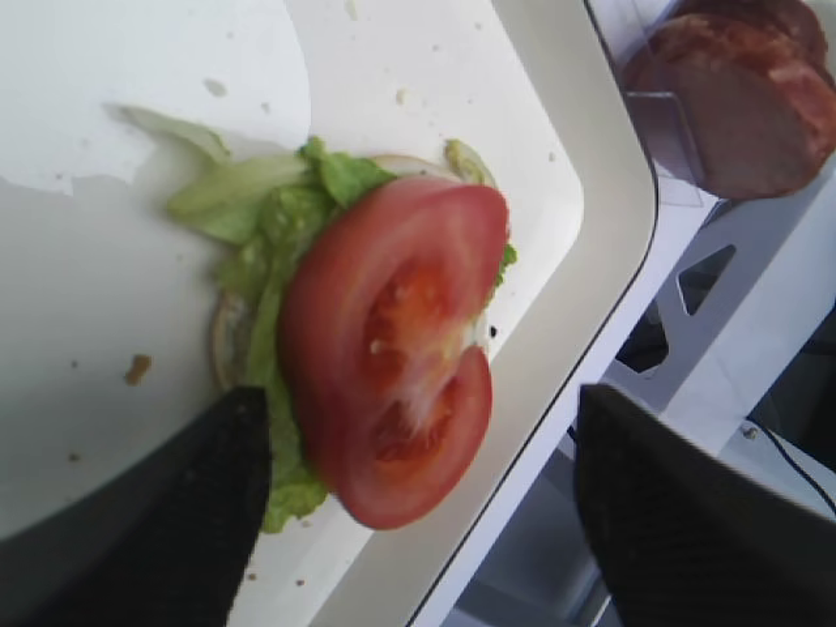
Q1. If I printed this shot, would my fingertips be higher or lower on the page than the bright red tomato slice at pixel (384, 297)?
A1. The fingertips are lower in the shot.

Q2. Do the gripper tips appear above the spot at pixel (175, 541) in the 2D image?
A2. Yes.

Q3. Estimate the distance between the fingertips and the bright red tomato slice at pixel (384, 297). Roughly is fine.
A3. The bright red tomato slice at pixel (384, 297) is 3 centimeters away.

